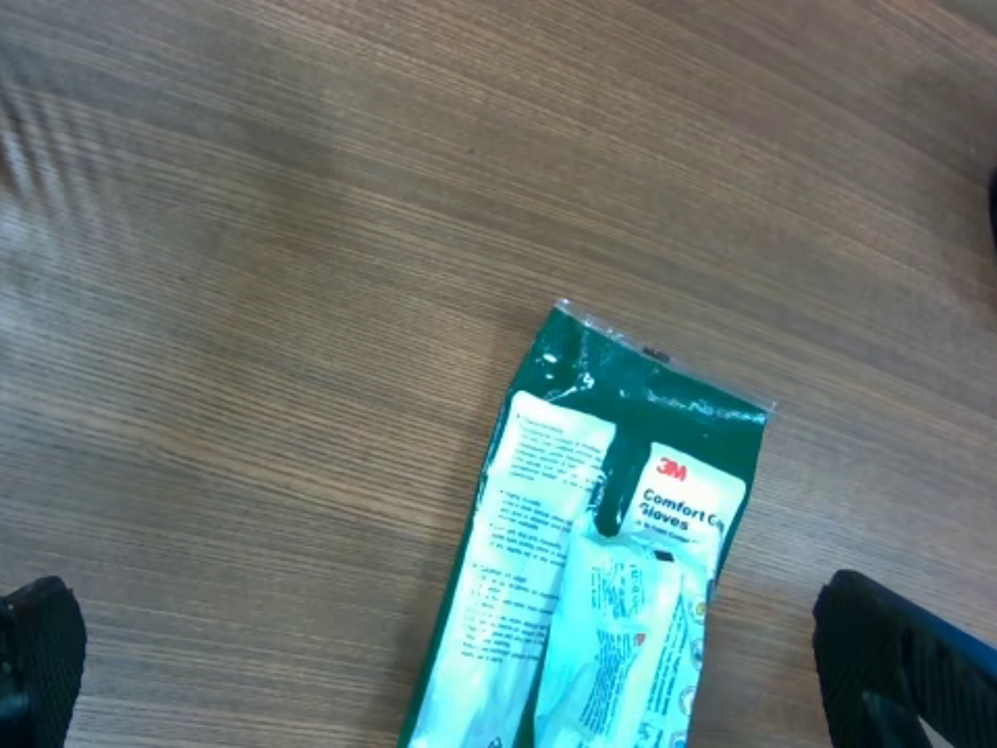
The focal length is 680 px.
side offset from the gripper to the package located at x=622, y=453 (centimeters)	7.3 to the right
the package located at x=622, y=453 forward offset from the gripper tips along the gripper's axis (centimeters)	19.5
